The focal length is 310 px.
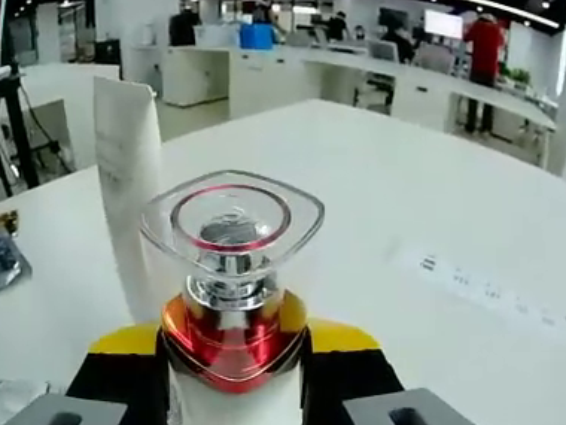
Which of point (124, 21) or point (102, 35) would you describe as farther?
point (102, 35)

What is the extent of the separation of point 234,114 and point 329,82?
0.95 m

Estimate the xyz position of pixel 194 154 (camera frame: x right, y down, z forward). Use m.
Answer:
(-0.146, -0.096, 0.502)

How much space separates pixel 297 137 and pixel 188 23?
3.20m

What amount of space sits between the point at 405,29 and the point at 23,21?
20.344 ft

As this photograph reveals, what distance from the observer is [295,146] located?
559 millimetres

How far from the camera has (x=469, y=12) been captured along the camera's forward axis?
4.03 m

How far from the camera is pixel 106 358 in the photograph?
7.1 centimetres

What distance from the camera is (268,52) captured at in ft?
8.05

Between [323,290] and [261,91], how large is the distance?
8.451ft

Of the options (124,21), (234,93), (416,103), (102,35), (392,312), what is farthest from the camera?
(102,35)

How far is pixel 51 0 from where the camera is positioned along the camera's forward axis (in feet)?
10.30

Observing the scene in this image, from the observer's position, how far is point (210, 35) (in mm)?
2829

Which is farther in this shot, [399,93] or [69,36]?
[69,36]

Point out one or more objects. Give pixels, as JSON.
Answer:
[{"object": "clear cap", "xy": [231, 225]}]

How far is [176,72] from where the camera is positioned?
122.64 inches

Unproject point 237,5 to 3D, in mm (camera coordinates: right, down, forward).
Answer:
(-619, -3297, 4222)

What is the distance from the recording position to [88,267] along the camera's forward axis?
257 mm
